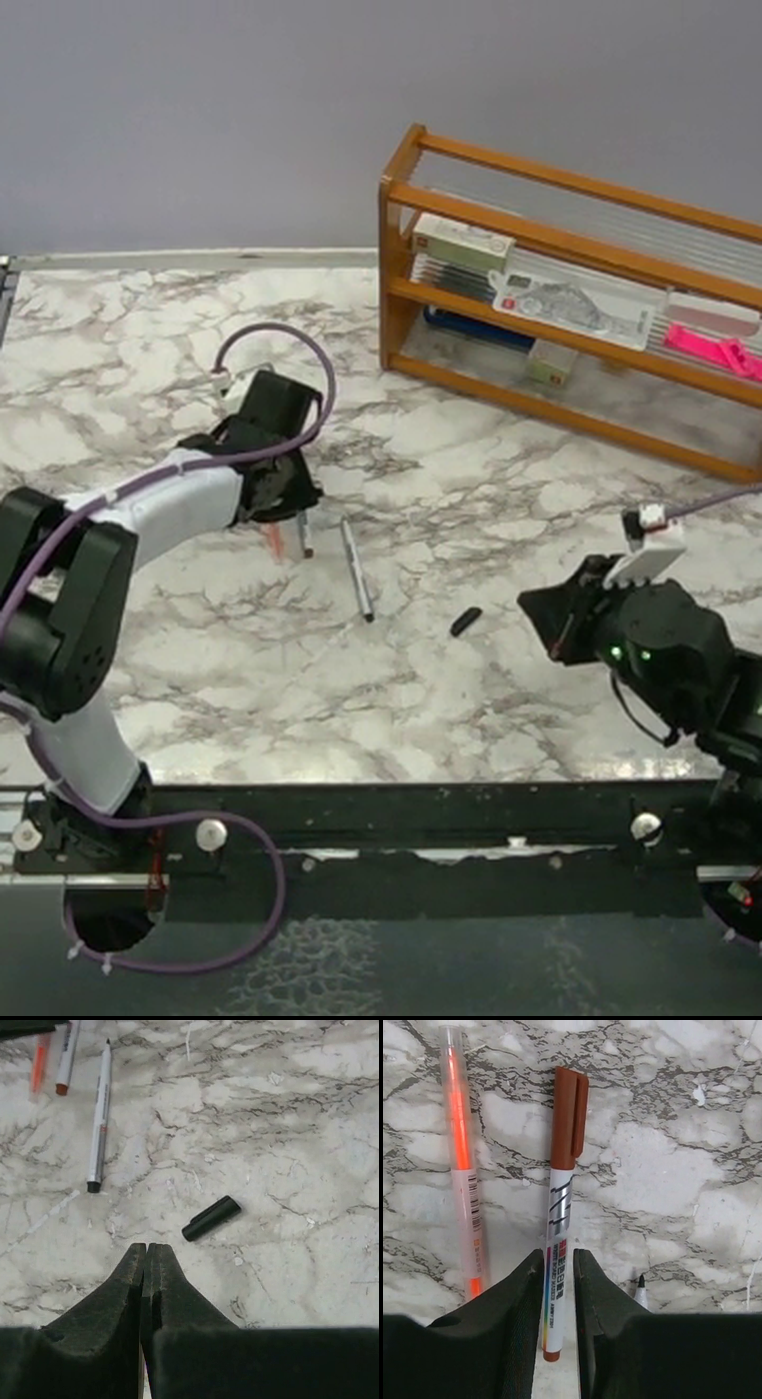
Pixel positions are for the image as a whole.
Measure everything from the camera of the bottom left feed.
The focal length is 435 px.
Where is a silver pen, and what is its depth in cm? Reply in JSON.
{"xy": [98, 1116], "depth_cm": 34.8}
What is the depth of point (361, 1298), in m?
0.233
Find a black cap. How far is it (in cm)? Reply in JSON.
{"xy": [211, 1217], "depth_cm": 28.0}
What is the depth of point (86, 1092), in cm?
37.4
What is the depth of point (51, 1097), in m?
0.395
